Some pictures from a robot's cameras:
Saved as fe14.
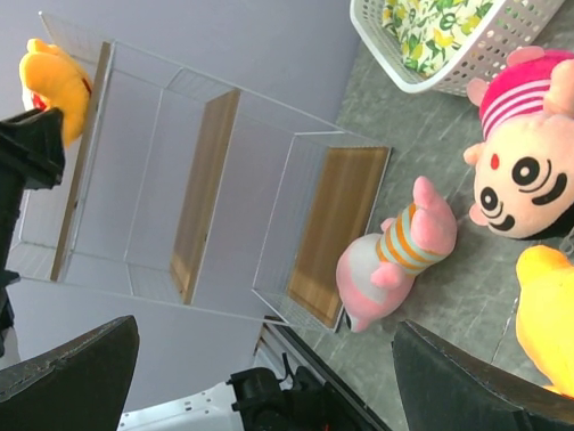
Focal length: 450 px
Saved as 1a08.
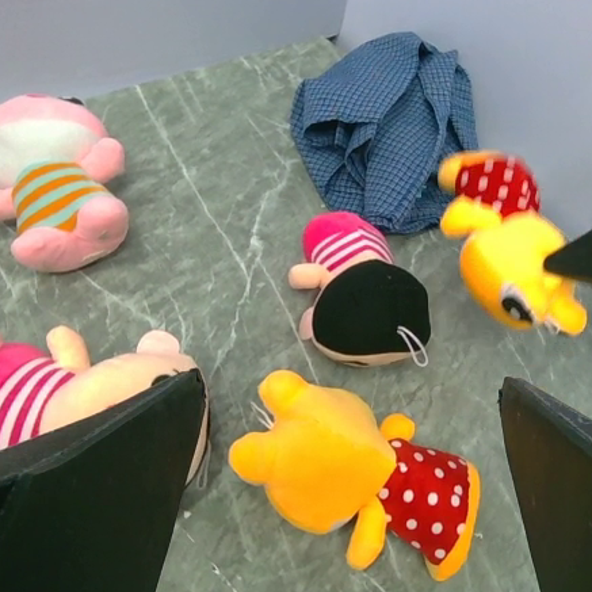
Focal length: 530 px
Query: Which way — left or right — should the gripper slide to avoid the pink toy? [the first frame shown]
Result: left
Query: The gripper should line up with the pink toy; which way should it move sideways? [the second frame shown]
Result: left
